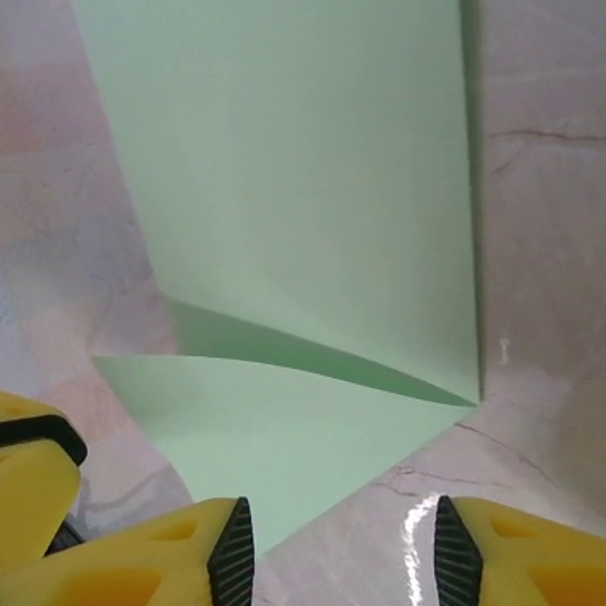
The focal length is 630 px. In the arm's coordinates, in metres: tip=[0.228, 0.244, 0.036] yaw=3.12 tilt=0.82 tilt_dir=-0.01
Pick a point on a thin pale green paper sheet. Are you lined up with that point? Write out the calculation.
Thin pale green paper sheet: at (274, 48)
Spot straight below the gripper: (458, 442)
Error right in the image: about -0.044 m
Error up in the image: about 0.063 m
Image right, in the arm's axes = (cos(yaw), sin(yaw)) = (cos(3.12), sin(3.12)) = (-1.000, 0.022)
Image up, in the arm's axes = (-sin(yaw), cos(yaw)) = (-0.022, -1.000)
Move = error right * image right + error up * image up = -0.044 * (-1.000, 0.022) + 0.063 * (-0.022, -1.000) = (0.043, -0.064) m
Target = tip + move = (0.228, 0.244) + (0.043, -0.064) = (0.271, 0.180) m
Length of the move = sqrt(0.043^2 + (-0.064)^2) = 0.077 m
Lined up (within 0.02 m)? 0.077 >= 0.02, so no
